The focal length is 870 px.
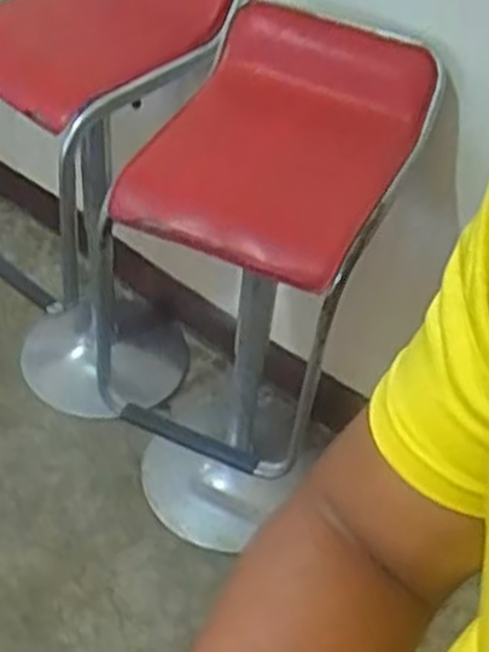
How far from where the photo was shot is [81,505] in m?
1.69

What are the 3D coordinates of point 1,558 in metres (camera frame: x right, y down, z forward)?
(-0.453, 0.432, 1.559)

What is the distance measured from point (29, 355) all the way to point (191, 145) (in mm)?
1060

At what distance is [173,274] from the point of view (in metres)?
2.16

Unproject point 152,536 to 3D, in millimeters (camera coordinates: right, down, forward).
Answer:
(-178, 411, 1664)

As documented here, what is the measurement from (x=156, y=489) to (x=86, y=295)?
17.02 inches

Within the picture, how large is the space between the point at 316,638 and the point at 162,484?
4.379 feet

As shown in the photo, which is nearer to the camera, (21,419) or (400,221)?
(400,221)

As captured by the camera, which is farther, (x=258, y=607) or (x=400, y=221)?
(x=400, y=221)

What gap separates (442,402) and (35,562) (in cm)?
132.9

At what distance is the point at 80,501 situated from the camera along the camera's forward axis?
1.70 m

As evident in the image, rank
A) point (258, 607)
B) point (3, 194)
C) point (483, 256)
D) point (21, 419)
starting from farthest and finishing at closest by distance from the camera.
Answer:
point (3, 194)
point (21, 419)
point (258, 607)
point (483, 256)

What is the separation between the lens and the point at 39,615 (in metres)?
1.48

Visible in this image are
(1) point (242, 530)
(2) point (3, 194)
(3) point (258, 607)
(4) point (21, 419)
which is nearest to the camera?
(3) point (258, 607)

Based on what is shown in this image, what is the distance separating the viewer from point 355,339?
1574 mm

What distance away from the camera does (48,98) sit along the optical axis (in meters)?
1.35

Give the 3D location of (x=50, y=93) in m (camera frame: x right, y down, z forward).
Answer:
(-0.295, -0.348, 1.347)

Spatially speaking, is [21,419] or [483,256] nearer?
[483,256]

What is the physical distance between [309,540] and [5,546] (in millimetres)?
1258

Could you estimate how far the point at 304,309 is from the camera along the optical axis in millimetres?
1655

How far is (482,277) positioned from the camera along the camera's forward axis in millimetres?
363

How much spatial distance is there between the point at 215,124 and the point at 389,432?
99.2 cm

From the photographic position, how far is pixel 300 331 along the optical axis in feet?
5.50
